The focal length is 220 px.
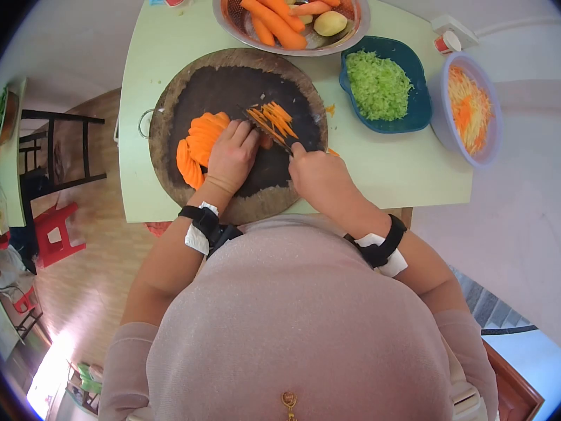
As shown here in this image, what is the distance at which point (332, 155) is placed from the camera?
28.6 centimetres

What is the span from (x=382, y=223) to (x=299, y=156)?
14.0 centimetres

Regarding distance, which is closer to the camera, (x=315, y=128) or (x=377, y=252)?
(x=377, y=252)

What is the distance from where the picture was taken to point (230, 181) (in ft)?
1.09

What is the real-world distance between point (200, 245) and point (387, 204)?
0.40 m

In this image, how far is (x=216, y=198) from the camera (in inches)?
12.71

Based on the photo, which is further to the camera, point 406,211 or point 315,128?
point 406,211

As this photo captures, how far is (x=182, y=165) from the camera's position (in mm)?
353

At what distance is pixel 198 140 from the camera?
338mm

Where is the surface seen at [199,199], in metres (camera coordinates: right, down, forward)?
(-0.124, -0.017, 0.314)

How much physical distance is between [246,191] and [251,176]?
2.7 centimetres

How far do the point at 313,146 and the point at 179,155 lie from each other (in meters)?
0.24

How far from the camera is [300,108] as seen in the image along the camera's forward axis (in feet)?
1.21

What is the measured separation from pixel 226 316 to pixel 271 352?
4.3cm

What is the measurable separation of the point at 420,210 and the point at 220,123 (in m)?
1.20

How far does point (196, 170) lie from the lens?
0.36 meters

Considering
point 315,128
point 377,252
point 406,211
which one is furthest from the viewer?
point 406,211

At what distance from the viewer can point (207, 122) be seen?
0.34 m

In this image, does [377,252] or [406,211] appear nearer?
[377,252]

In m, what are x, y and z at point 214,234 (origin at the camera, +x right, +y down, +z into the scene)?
(-0.102, 0.037, 0.324)

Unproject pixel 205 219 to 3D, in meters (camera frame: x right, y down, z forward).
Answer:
(-0.110, 0.013, 0.304)

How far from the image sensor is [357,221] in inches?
10.16

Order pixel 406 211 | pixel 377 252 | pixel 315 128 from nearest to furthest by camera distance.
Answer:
pixel 377 252 → pixel 315 128 → pixel 406 211
